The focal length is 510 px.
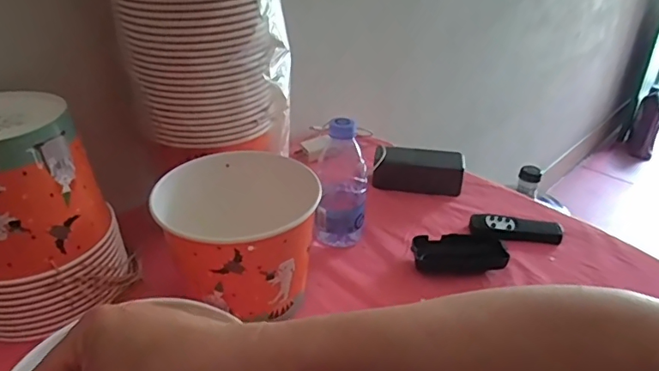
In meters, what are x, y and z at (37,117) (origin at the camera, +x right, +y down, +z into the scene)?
(-0.281, -0.066, 0.494)

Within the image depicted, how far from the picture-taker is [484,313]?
0.30 meters

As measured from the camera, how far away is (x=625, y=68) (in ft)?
6.44

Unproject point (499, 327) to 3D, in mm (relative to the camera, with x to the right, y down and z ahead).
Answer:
(97, 81, 294)

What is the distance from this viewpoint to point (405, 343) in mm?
280

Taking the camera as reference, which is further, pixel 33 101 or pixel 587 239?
pixel 587 239

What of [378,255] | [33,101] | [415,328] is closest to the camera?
[415,328]

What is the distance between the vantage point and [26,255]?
18.56 inches

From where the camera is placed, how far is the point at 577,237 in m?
0.65

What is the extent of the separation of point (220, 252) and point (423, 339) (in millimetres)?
228

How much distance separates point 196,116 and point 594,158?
1978 mm

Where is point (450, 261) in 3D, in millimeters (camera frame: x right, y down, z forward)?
(144, 90, 609)

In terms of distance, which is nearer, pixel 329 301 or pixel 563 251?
pixel 329 301

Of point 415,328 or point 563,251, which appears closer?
point 415,328

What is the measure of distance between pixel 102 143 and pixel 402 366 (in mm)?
663

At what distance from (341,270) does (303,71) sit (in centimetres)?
109.5

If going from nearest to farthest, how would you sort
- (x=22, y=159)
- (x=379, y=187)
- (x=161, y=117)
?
(x=22, y=159)
(x=161, y=117)
(x=379, y=187)

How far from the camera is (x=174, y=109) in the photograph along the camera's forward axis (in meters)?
0.57

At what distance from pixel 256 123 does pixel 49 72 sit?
0.35m

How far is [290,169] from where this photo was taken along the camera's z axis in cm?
56.7

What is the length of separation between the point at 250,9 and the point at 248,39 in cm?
2.9

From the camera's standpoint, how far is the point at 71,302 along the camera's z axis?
0.51 m

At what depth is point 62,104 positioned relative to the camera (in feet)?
1.65
